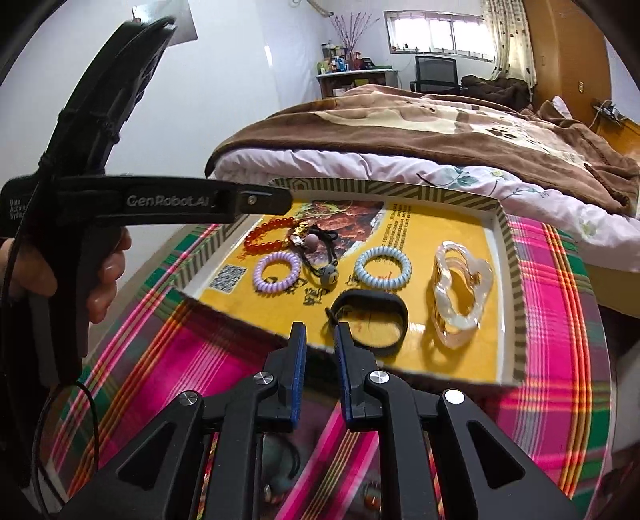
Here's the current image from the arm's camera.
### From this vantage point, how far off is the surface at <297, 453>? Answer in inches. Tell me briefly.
Depth: 5.3 in.

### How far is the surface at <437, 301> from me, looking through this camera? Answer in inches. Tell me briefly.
That's 6.2 in.

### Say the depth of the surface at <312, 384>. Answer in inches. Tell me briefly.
Its depth is about 6.8 in.

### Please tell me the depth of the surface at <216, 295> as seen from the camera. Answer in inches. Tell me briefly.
Maybe 10.0 in.

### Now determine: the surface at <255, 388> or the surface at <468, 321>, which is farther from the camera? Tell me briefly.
The surface at <468, 321> is deeper.

